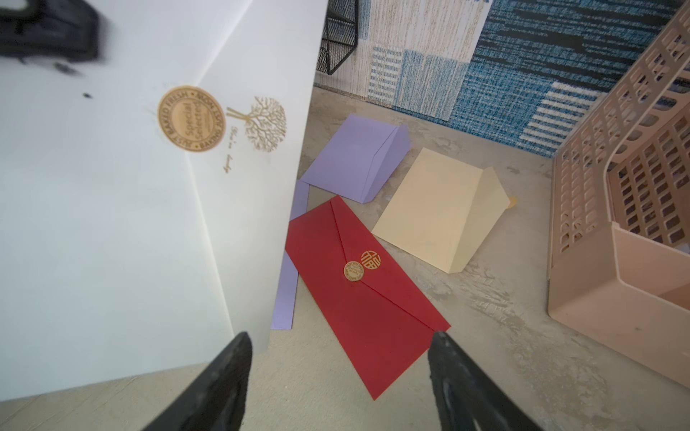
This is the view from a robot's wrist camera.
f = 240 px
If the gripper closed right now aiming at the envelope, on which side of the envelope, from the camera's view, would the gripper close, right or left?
Right
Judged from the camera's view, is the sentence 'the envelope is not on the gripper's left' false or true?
False
